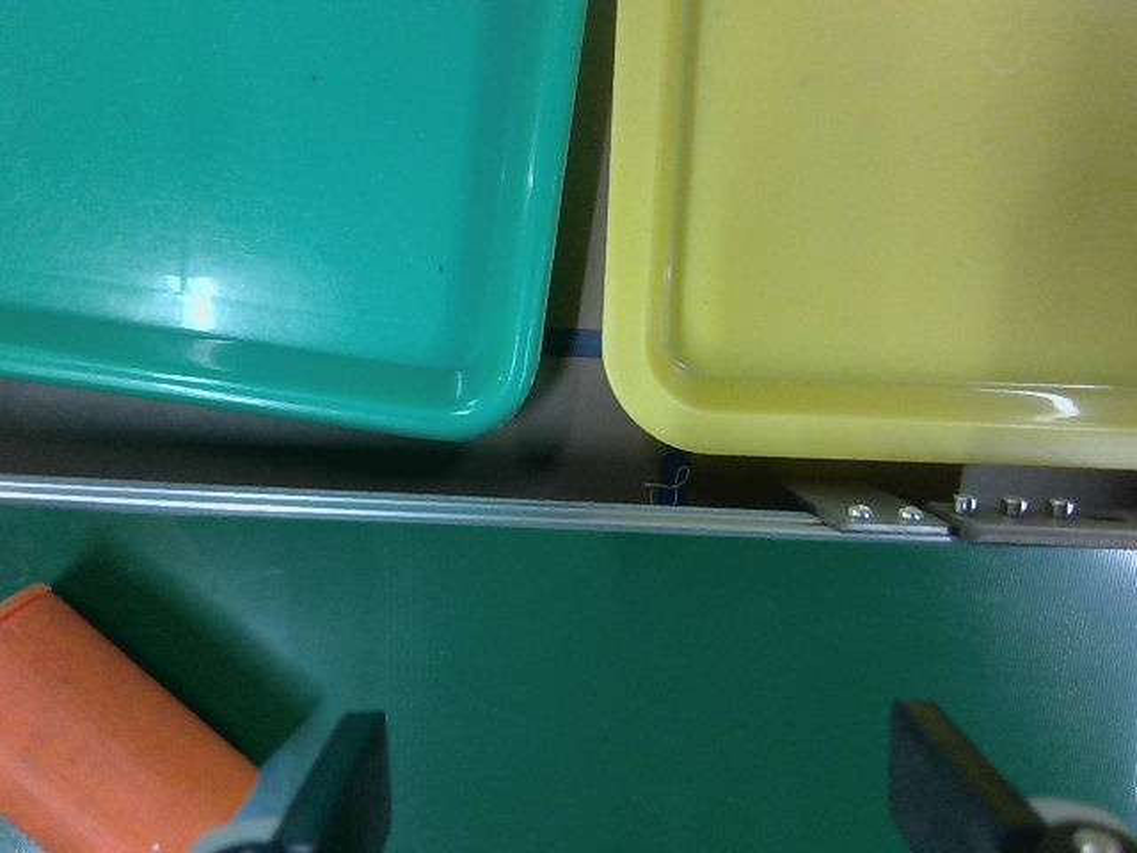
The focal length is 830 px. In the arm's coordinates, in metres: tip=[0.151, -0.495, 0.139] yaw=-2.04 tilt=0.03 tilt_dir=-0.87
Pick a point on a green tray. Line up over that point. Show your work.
Green tray: pixel (278, 208)
Spot straight below the gripper: (612, 609)
Error right in the image ≈ -0.108 m
Error up in the image ≈ 0.124 m
Image right, in the arm's axes = (cos(yaw), sin(yaw)) = (cos(-2.04), sin(-2.04)) = (-0.452, -0.892)
Image up, in the arm's axes = (-sin(yaw), cos(yaw)) = (0.892, -0.452)
Move = error right × image right + error up × image up = -0.108 × (-0.452, -0.892) + 0.124 × (0.892, -0.452) = (0.159, 0.040) m
Target = tip + move = (0.151, -0.495) + (0.159, 0.040) = (0.310, -0.455) m
Distance to move = √(0.159² + 0.040²) = 0.164 m
Lined up before the move (within 0.02 m)? 0.164 ≥ 0.02, so no
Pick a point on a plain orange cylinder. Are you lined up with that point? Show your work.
Plain orange cylinder: pixel (112, 768)
Spot straight below the gripper: (612, 609)
Error right in the image ≈ -0.134 m
Error up in the image ≈ -0.034 m
Image right, in the arm's axes = (cos(yaw), sin(yaw)) = (cos(-2.04), sin(-2.04)) = (-0.452, -0.892)
Image up, in the arm's axes = (-sin(yaw), cos(yaw)) = (0.892, -0.452)
Move = error right × image right + error up × image up = -0.134 × (-0.452, -0.892) + (-0.034) × (0.892, -0.452) = (0.030, 0.135) m
Target = tip + move = (0.151, -0.495) + (0.030, 0.135) = (0.181, -0.360) m
Distance to move = √(0.030² + 0.135²) = 0.138 m
Lined up (within 0.02 m)? 0.138 ≥ 0.02, so no
